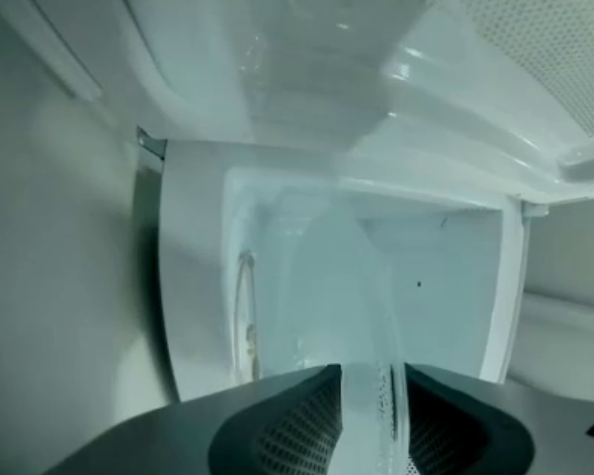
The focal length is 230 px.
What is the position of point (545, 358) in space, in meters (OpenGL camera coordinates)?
(0.290, -0.149, -0.147)

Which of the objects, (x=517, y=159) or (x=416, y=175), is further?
(x=416, y=175)

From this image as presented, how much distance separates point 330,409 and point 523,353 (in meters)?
0.30

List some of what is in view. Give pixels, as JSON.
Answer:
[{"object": "plate", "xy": [324, 305]}]

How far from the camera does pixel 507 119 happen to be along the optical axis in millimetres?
56

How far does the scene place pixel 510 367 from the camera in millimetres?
193

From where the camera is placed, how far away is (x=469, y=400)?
0.150 feet

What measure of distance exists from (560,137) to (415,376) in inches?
4.64

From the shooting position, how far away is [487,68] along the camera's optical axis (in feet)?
0.14

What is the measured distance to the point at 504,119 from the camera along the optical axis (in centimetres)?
5.7

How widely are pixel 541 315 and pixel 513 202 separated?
0.19 meters

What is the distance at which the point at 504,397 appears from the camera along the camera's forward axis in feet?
0.13

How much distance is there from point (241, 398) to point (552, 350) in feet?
1.09

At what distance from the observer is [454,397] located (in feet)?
0.17

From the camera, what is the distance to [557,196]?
0.265 ft

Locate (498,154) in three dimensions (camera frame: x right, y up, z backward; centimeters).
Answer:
(9.0, 4.2, -7.6)
